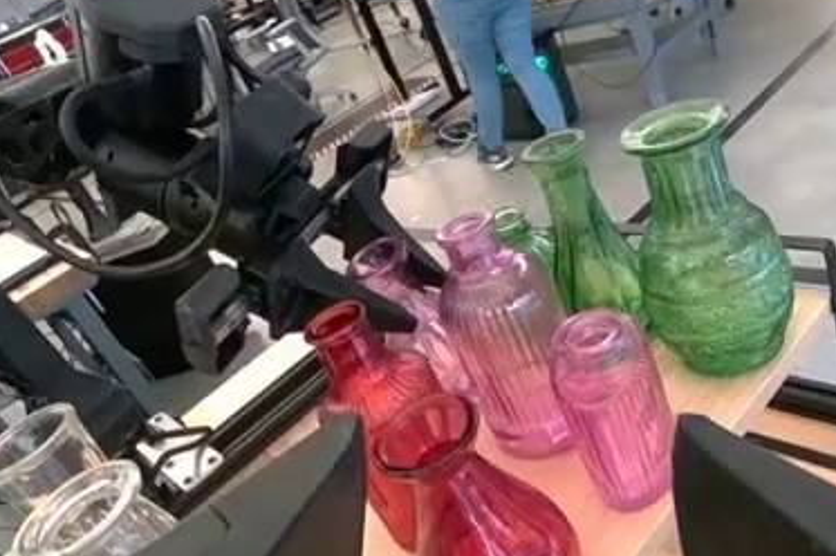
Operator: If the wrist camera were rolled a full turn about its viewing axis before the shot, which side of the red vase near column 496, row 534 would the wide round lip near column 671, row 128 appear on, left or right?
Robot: right
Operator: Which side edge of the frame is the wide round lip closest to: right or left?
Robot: right
